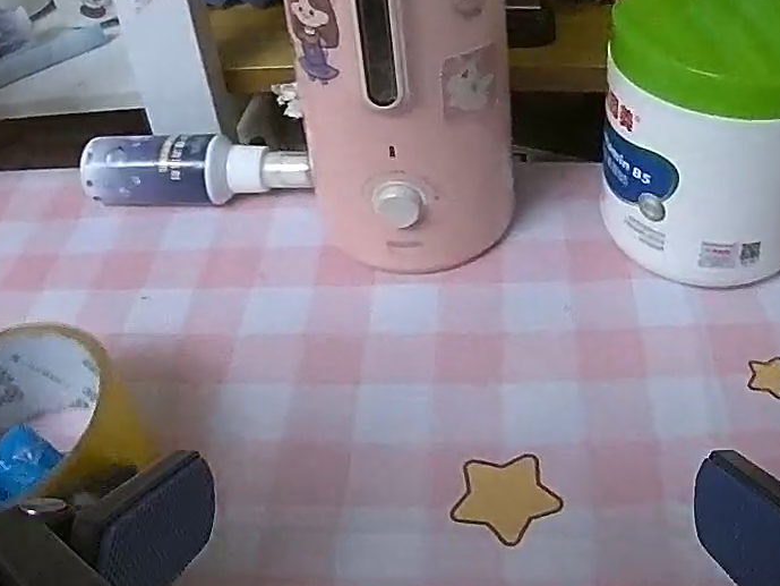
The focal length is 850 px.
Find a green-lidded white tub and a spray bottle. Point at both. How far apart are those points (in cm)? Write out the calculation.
Green-lidded white tub: pixel (717, 143), depth ≈ 28.2 cm
Spray bottle: pixel (179, 170), depth ≈ 37.4 cm
Difference across the image ≈ 21.6 cm
Depth difference = 37.4 - 28.2 = 9.2 cm
Straight-line distance = √(difference across the image² + depth difference²) = √(21.6² + 9.2²) = 23.5 cm
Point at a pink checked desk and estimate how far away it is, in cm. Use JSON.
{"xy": [593, 370], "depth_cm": 30.5}
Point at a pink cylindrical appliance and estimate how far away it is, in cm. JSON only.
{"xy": [393, 52], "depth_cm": 27.8}
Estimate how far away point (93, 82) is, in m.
0.497
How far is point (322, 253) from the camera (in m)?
0.362
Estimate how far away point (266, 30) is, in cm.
43.7
